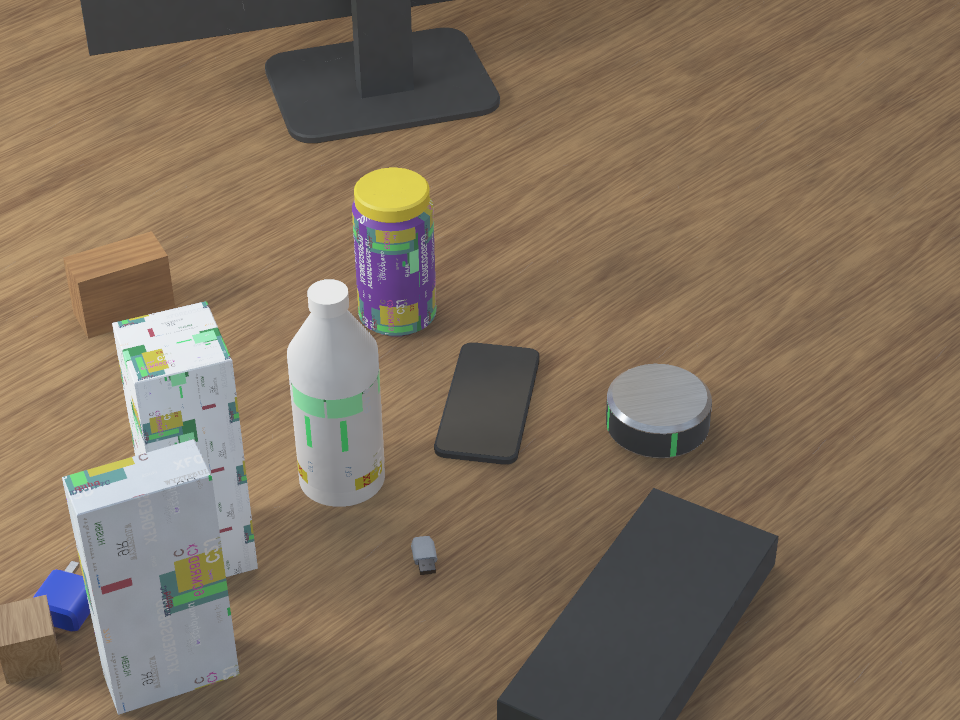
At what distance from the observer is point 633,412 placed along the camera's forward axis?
149.5 centimetres

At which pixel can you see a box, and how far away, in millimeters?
[190,405], 1293 millimeters

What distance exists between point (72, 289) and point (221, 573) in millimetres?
448

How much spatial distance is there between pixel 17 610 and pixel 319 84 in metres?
0.769

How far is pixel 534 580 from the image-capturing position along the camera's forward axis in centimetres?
140.4

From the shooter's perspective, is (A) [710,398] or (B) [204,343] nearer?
(B) [204,343]

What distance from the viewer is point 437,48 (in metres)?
1.977

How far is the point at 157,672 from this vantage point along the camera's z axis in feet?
4.261

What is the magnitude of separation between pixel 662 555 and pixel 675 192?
0.514 meters

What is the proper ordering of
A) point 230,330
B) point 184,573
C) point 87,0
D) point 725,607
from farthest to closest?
point 87,0 → point 230,330 → point 725,607 → point 184,573

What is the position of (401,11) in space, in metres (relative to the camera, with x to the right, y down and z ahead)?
(-0.078, -0.346, 1.853)

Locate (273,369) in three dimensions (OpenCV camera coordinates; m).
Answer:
(-0.176, 0.008, 1.594)

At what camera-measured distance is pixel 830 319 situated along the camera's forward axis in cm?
163.9

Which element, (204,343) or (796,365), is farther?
(796,365)

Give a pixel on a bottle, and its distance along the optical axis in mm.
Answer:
(336,401), 1395 mm

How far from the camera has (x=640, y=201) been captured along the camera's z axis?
177.8 cm

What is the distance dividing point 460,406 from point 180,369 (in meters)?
0.330

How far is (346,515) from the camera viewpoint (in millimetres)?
1459

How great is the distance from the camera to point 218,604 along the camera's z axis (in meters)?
1.283
